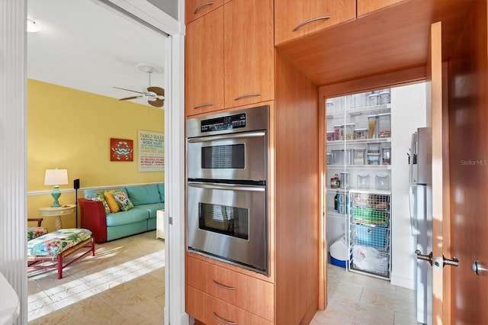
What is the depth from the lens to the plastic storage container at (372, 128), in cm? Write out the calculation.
Opposite edges: (372, 115), (372, 138)
Actual size parallel to the image plane ~ 29.3 cm
Apparent size = 138 - 115 = 23 px
Focal length ~ 240 px
Distance = focal length * actual size / apparent size = 240 * 29.3 / 23 = 305.7 cm
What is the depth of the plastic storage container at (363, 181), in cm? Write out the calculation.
Opposite edges: (363, 171), (363, 188)
Actual size parallel to the image plane ~ 21.7 cm
Apparent size = 188 - 171 = 17 px
Distance = focal length * actual size / apparent size = 240 * 21.7 / 17 = 306.4 cm
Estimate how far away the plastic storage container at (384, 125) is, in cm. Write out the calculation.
Opposite edges: (384, 113), (384, 137)
Actual size parallel to the image plane ~ 29.9 cm
Apparent size = 137 - 113 = 24 px
Distance = focal length * actual size / apparent size = 240 * 29.9 / 24 = 299.0 cm
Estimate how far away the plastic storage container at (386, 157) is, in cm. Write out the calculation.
Opposite edges: (386, 147), (386, 165)
Actual size parallel to the image plane ~ 22.0 cm
Apparent size = 165 - 147 = 18 px
Distance = focal length * actual size / apparent size = 240 * 22.0 / 18 = 293.3 cm
